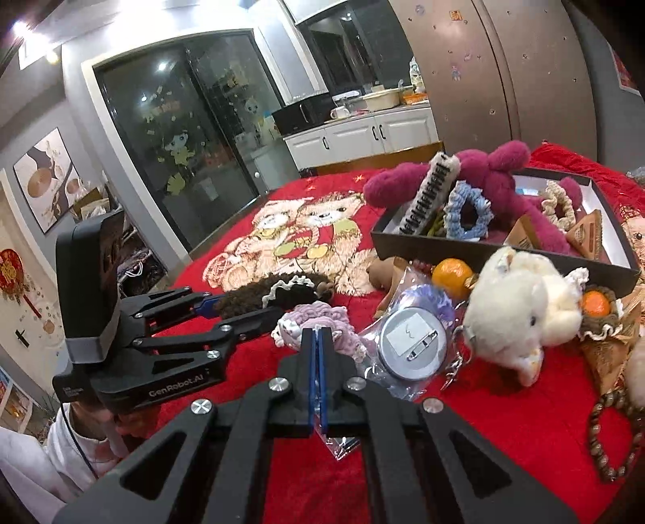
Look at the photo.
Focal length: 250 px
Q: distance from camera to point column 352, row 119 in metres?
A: 1.546
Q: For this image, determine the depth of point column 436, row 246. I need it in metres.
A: 0.218
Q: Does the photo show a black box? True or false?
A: True
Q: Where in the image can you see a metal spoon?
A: Not in view
